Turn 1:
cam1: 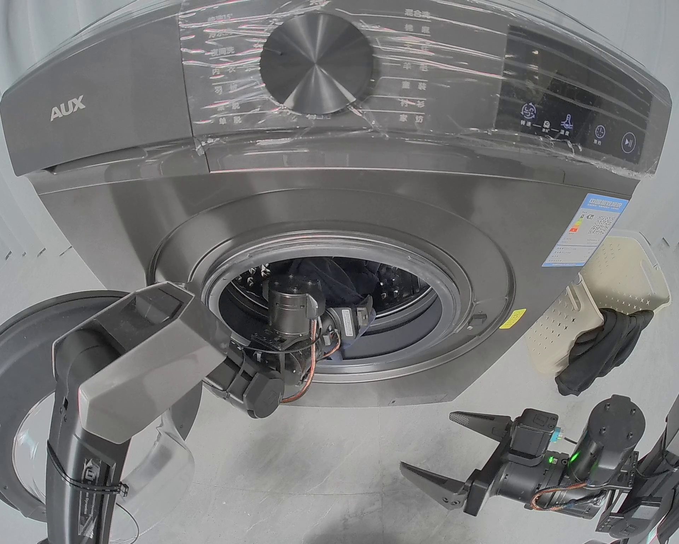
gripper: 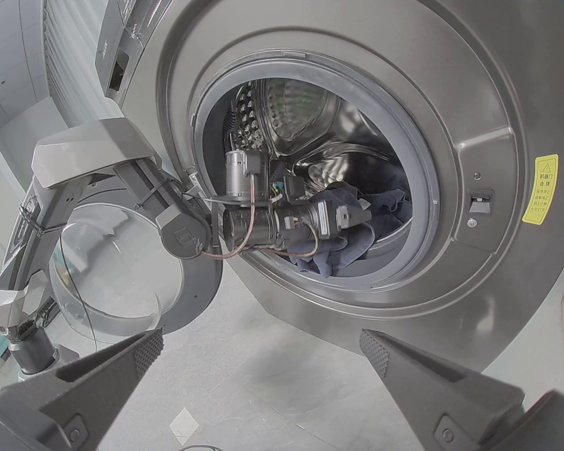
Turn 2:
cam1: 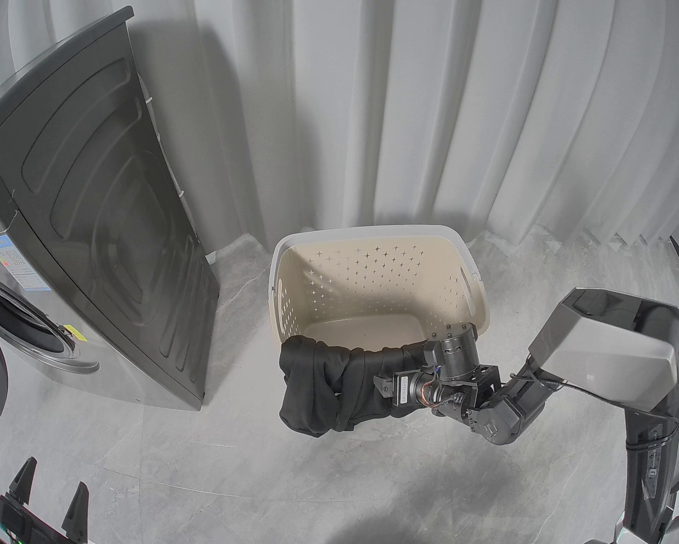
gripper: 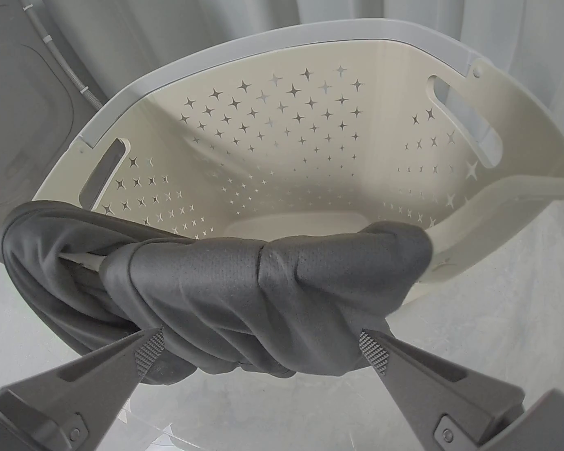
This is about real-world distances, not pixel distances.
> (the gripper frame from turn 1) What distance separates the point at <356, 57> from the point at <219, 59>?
about 13.0 centimetres
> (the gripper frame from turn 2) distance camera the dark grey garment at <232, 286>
about 8.2 centimetres
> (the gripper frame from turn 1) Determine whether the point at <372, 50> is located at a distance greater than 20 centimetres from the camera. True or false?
false
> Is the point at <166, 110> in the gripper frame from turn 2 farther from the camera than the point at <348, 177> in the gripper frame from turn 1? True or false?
false
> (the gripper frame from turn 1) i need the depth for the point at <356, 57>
about 11.8 centimetres
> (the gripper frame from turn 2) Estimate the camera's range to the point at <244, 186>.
about 39.5 centimetres
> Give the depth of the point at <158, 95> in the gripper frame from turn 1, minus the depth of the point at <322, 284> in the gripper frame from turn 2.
14.8 centimetres
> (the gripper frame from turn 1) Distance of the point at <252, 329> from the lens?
about 66.7 centimetres
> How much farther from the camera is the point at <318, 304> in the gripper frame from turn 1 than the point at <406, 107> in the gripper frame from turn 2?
17.9 centimetres
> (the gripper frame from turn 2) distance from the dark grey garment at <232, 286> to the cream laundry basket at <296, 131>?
about 27.0 centimetres
